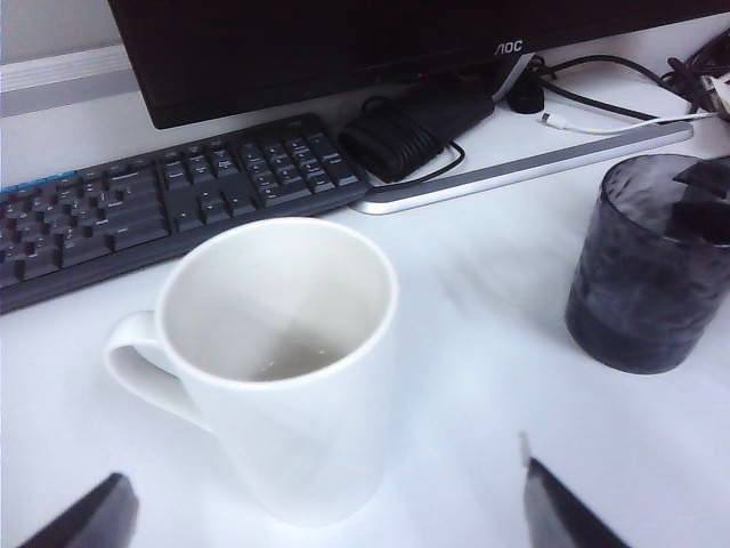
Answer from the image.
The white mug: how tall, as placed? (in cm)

12.3 cm

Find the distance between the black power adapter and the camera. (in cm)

43.5 cm

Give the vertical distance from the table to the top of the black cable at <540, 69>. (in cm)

2.8 cm

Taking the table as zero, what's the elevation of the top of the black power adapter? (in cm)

3.6 cm

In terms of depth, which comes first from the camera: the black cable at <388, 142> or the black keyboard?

the black keyboard

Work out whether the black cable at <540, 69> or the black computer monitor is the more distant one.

the black cable

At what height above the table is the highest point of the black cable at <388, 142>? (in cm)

3.6 cm

